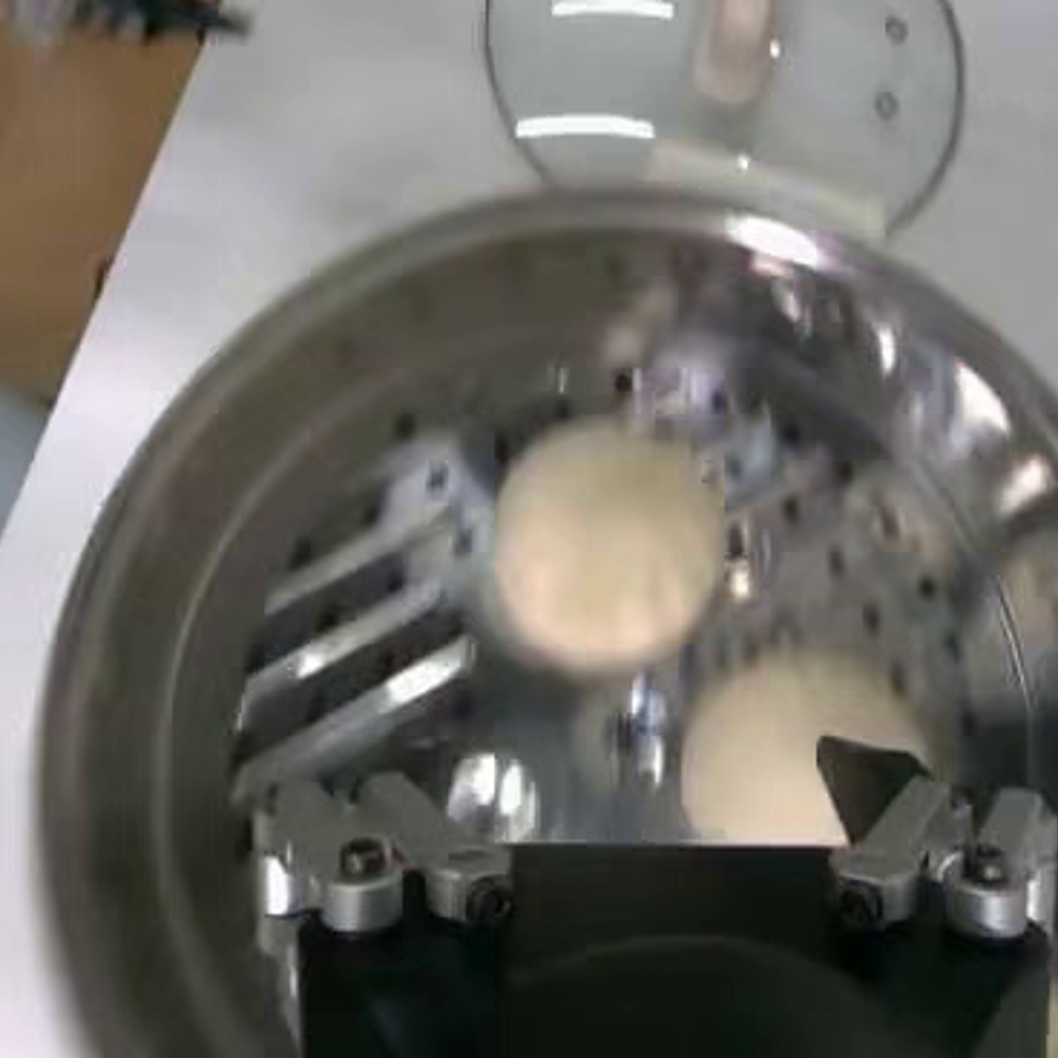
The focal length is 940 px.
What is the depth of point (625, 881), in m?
0.16
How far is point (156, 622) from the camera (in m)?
0.26
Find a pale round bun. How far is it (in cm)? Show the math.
Pixel: (608, 504)
Endpoints: (608, 421), (608, 671)
Span in pixels = 671 - 421 = 250 px
Actual span: about 7.7 cm
Depth = focal length * actual span / span in pixels = 940 * 7.7 / 250 = 29.0 cm
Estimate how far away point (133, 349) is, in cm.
46.9
